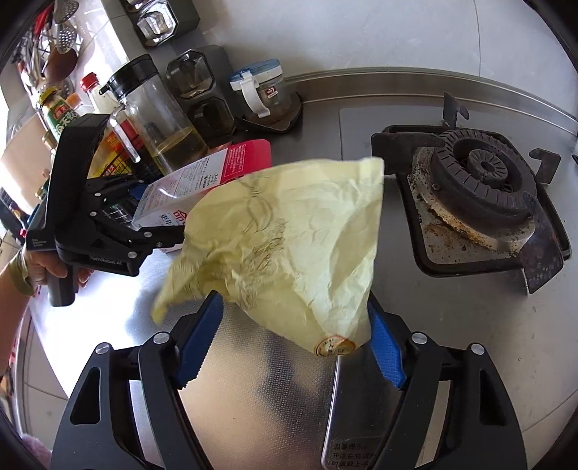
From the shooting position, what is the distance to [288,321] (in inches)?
3.72

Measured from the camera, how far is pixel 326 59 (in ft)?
0.985

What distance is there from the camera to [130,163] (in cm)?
26.2

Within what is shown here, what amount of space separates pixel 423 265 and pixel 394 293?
29 mm

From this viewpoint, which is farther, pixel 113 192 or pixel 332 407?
pixel 113 192

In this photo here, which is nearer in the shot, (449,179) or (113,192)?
(449,179)

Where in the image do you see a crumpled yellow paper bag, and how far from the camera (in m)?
[289,246], 0.108 m

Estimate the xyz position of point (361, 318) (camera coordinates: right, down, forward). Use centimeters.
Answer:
(3.1, 3.5, 8.8)

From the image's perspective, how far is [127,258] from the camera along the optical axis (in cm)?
13.2

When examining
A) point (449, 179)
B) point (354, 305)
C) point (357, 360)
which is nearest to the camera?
point (354, 305)

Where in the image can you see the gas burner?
(484, 174)

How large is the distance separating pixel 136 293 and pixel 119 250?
10.1 centimetres

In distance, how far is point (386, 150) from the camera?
155 mm

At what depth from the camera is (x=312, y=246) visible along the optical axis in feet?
0.337

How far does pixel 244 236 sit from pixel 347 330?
75 mm

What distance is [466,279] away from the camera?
11.1 centimetres

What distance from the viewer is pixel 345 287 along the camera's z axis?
0.091m

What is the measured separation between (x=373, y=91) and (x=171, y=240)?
0.395 meters

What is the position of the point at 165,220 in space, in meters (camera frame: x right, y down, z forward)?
(-0.118, -0.017, 0.191)
